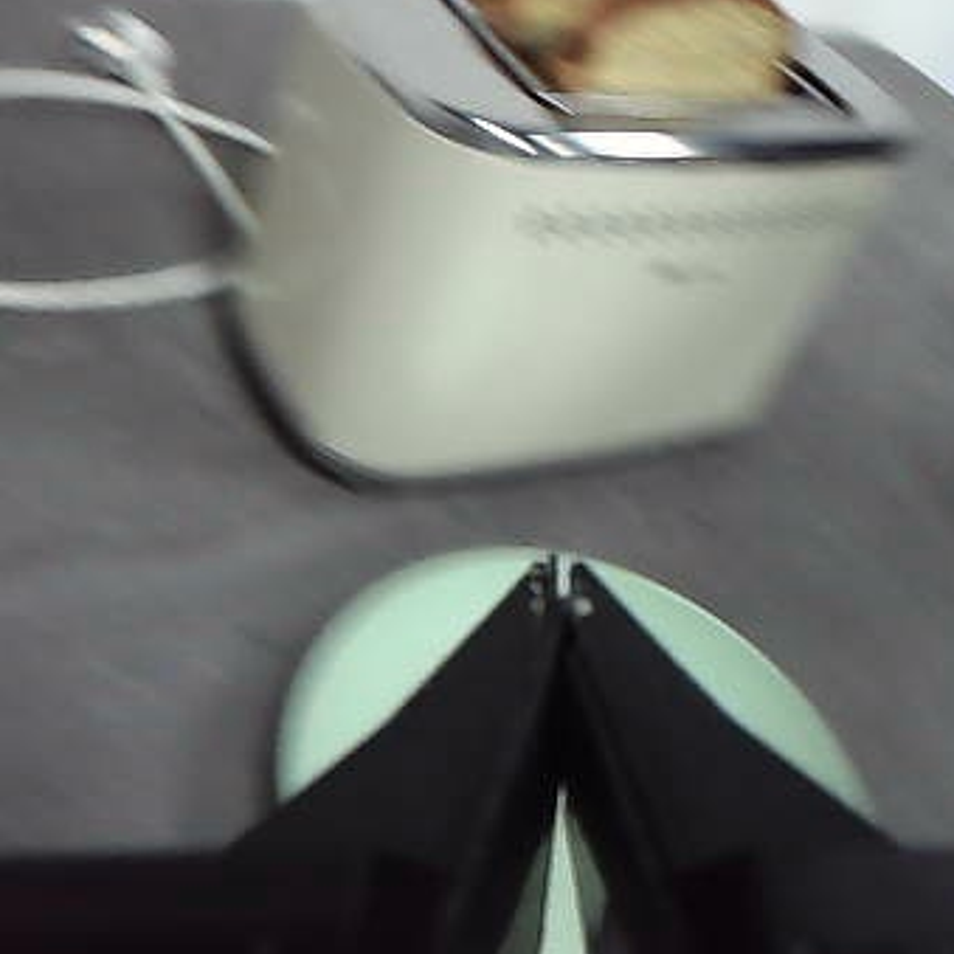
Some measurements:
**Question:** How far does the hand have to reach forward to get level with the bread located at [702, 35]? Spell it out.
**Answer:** thirty-six centimetres

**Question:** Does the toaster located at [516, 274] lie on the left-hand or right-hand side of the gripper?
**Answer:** left

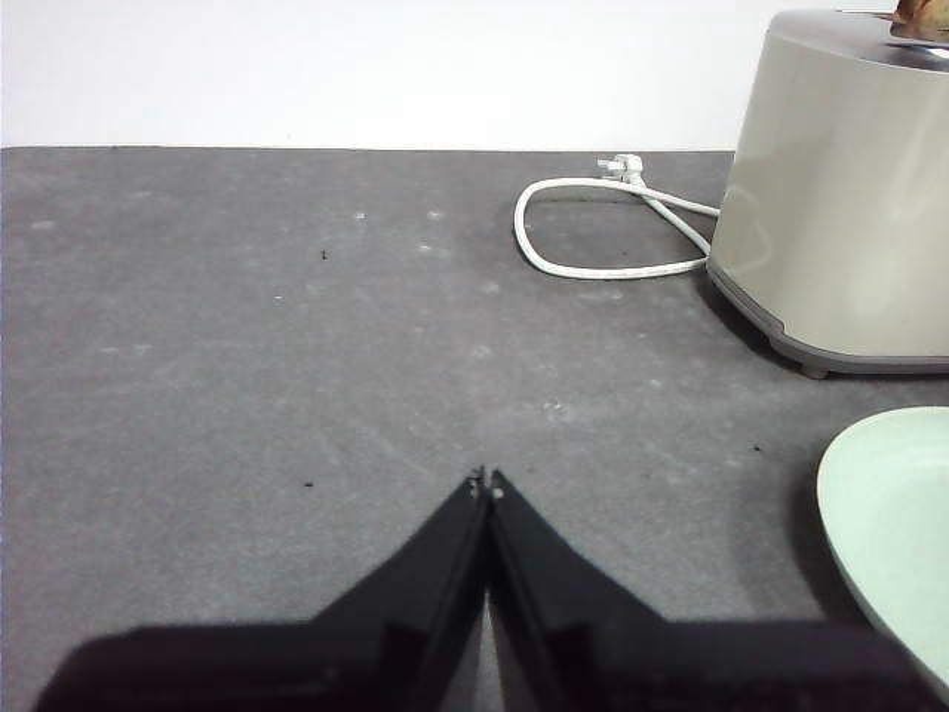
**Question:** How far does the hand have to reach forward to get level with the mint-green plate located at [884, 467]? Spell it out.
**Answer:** sixteen centimetres

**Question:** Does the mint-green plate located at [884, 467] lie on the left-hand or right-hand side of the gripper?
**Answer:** right

